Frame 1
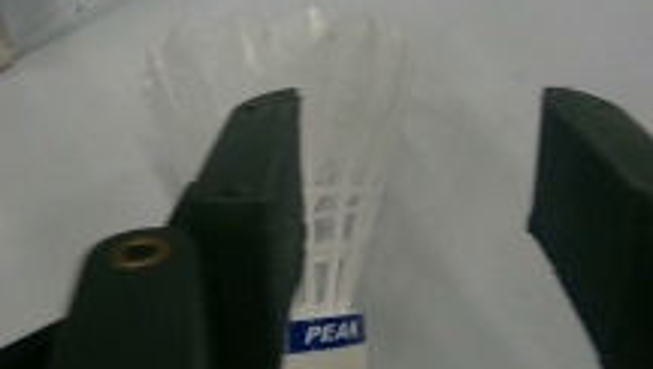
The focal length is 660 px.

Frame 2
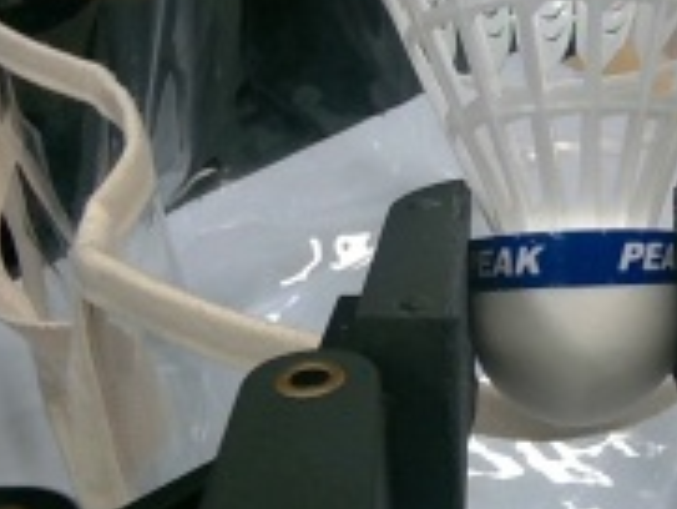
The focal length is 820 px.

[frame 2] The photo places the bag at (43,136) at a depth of 0.270 m.
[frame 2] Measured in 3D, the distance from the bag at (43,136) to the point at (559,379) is 0.215 m.
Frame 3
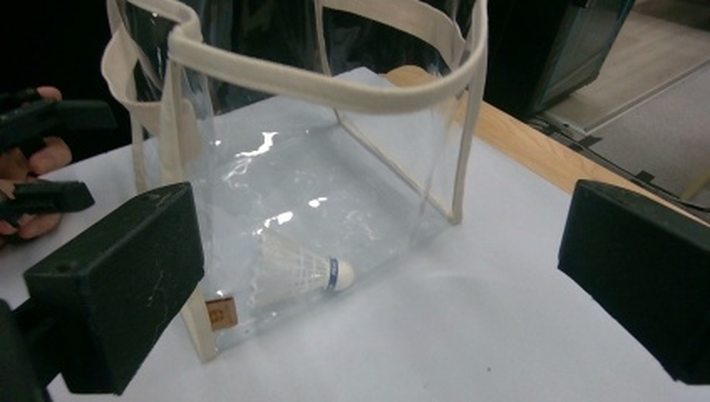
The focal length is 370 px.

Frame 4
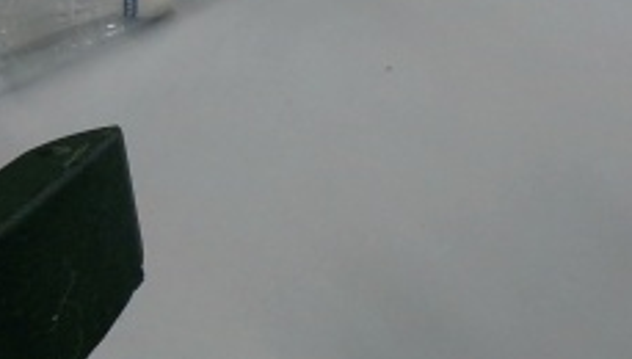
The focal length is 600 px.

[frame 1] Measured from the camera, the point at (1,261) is 0.177 m away.
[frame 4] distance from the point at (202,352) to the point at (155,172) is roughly 0.081 m
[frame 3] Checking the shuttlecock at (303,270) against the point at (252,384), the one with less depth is the point at (252,384).
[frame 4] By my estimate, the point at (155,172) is 0.247 m from the camera.
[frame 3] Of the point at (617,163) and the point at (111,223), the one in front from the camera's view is the point at (111,223).
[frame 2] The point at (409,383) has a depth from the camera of 0.078 m.
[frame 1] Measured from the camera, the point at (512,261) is 0.154 m away.
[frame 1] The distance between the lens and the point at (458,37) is 0.182 m.
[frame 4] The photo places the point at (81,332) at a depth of 0.078 m.
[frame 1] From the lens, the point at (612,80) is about 0.169 m away.
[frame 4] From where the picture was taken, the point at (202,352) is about 0.195 m away.
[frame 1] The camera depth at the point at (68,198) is 0.181 m.
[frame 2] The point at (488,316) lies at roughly 0.097 m from the camera.
